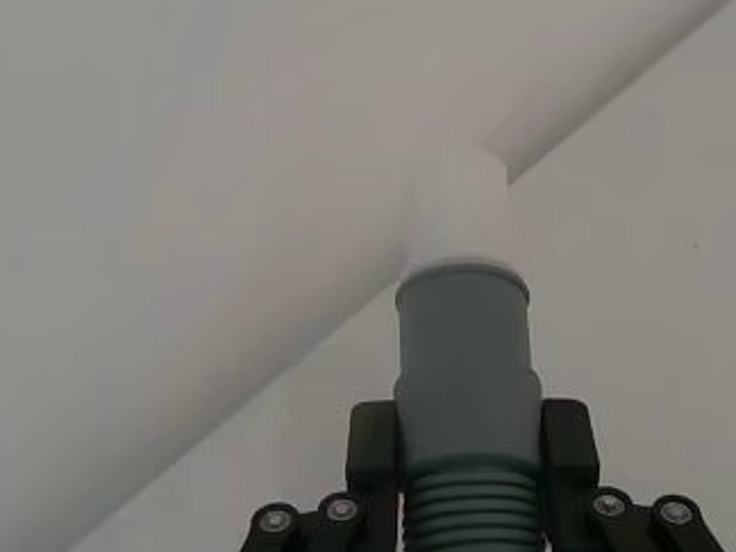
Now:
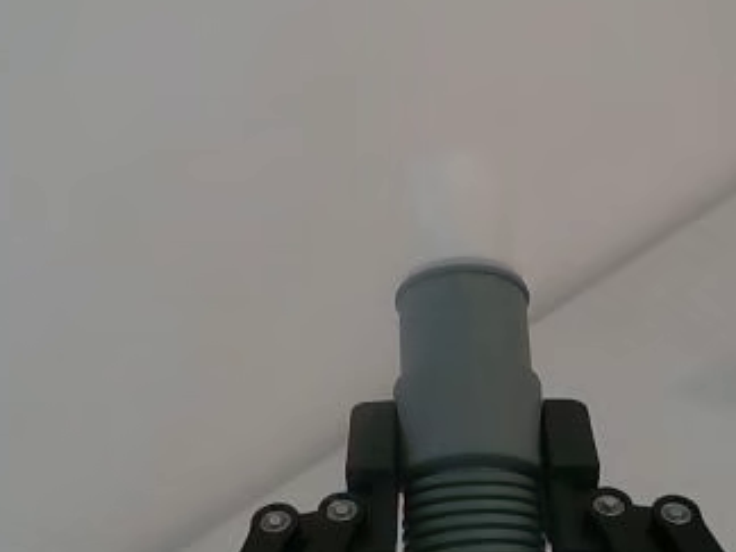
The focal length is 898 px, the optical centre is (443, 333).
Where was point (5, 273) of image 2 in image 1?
out of view
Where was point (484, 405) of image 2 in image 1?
moved
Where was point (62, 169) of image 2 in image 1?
out of view
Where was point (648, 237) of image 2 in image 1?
[681, 8]
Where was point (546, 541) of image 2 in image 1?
on the gripper
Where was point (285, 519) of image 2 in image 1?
on the gripper
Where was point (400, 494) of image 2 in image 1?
on the gripper
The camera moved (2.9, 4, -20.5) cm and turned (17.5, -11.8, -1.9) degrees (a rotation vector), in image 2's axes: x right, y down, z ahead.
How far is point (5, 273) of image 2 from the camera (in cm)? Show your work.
In image 1: out of view, so can't triangulate
Depth by eye ≈ 30.0 cm
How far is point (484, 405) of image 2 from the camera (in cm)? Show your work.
In image 1: it moved, so can't triangulate
Depth by eye ≈ 14.7 cm
